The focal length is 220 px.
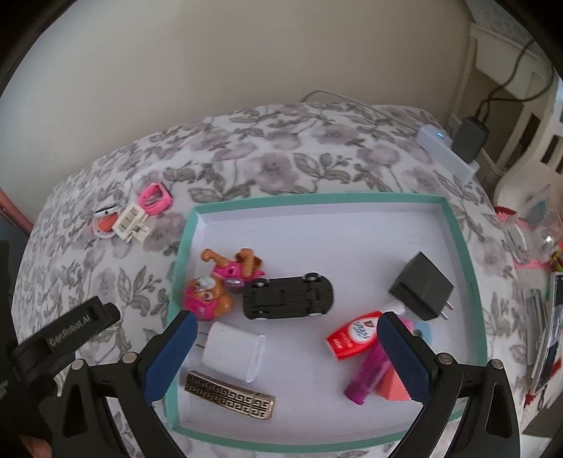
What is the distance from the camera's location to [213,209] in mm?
227

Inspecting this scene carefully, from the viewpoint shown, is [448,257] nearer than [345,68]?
Yes

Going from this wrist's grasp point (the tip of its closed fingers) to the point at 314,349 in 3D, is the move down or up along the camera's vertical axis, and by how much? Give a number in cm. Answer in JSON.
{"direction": "down", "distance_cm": 5.0}

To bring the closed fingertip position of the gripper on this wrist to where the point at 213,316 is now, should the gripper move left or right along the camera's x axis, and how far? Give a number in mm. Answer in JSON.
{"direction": "left", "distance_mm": 63}

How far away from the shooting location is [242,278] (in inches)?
7.26

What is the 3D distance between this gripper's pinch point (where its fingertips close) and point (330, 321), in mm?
71

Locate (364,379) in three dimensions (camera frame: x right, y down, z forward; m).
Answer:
(0.062, 0.103, 0.141)

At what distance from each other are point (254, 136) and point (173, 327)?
1.048 ft

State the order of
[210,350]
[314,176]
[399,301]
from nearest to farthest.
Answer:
1. [210,350]
2. [399,301]
3. [314,176]

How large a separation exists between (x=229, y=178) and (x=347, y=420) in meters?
0.309

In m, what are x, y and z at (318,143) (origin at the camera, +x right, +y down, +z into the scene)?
(0.050, -0.155, 0.292)

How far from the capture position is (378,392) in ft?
0.475

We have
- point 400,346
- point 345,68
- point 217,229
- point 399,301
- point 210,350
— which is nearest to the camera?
point 400,346

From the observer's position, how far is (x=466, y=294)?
16.2 cm

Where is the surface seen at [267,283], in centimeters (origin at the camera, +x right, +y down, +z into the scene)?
(-1.5, 2.9, 17.9)

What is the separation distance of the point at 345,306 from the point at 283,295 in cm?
5.9

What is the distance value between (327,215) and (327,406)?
0.622ft

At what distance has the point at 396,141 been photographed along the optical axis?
0.940 ft

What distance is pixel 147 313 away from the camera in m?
0.204

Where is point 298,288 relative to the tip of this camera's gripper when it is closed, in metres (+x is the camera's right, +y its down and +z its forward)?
(0.010, -0.004, 0.045)

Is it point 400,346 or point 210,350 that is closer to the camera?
point 400,346

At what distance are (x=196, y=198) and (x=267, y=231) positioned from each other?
0.118 meters

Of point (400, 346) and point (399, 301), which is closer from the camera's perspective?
point (400, 346)

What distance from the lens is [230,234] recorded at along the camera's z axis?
0.767 ft

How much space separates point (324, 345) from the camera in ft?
0.565

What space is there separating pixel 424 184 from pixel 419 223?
75 mm

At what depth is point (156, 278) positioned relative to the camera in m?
0.222
